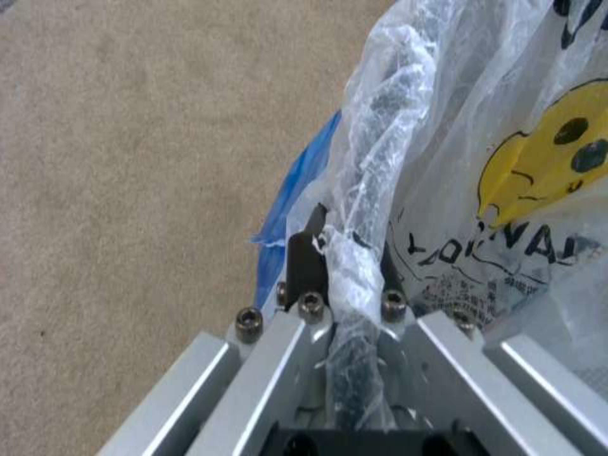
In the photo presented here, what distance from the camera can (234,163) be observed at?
18.70 inches

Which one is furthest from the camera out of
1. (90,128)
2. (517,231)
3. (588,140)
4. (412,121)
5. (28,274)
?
(90,128)

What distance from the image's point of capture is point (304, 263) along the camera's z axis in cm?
11.4

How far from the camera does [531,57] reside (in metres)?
0.147

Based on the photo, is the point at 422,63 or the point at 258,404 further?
the point at 422,63

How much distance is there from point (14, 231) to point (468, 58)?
0.509 meters

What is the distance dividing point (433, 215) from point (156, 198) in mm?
369

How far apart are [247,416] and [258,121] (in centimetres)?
48.0

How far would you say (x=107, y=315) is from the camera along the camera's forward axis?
371mm

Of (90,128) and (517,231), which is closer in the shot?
(517,231)

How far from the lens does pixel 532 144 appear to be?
0.175m

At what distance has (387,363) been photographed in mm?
98

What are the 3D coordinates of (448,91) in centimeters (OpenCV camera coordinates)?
(7.6, -5.5, 16.0)

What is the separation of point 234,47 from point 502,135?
19.52 inches

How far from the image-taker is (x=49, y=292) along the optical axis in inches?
14.46

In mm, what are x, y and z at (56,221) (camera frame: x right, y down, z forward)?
(-324, -10, 396)

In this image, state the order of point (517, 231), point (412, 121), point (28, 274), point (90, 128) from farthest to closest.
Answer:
point (90, 128) > point (28, 274) > point (517, 231) > point (412, 121)

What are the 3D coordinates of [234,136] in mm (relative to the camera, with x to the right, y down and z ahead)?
(-111, -113, 492)

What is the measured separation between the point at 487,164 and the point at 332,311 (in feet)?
0.486

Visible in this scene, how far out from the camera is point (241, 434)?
61 millimetres

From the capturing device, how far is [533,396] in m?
0.071

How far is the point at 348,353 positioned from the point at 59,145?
511mm

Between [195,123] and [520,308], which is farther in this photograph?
[195,123]
